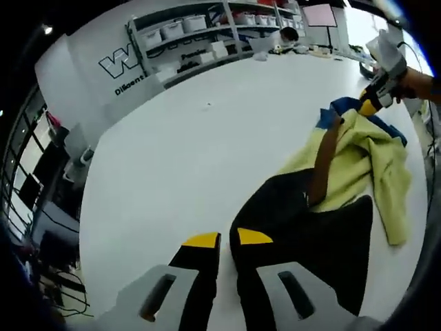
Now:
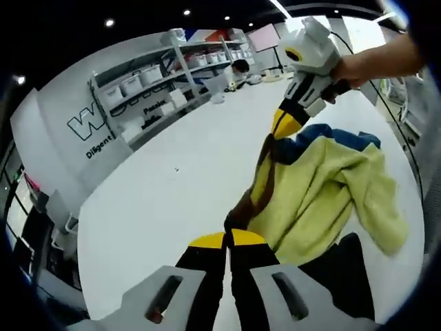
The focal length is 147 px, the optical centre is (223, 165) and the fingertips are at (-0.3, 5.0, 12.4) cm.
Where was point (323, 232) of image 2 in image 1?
[340, 188]
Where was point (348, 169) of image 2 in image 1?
[374, 141]
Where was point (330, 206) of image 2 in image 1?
[351, 168]
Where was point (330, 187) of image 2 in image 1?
[354, 151]
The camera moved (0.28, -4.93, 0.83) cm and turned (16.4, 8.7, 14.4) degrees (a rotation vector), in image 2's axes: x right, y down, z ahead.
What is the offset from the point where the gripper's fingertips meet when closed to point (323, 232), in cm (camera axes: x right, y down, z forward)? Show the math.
In image 1: (340, 188)
Lens distortion: too large to triangulate
Depth by eye ≈ 13.6 cm
Right of the camera ≈ 12.4 cm
Down from the camera ≈ 8.3 cm
Offset = (right, down, depth) - fingertips = (12.4, 8.3, 13.6) - (-0.3, 5.0, 12.4) = (12.7, 3.3, 1.2) cm
Is that point where the fingertips would close? no
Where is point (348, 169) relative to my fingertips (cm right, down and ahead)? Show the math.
In image 1: (374, 141)
Lens distortion: too large to triangulate
Depth by eye ≈ 15.4 cm
Right of the camera ≈ 18.0 cm
Down from the camera ≈ 0.6 cm
Offset = (right, down, depth) - fingertips = (18.0, 0.6, 15.4) - (-0.3, 5.0, 12.4) = (18.3, -4.4, 3.0) cm
Is that point where the fingertips would close? no
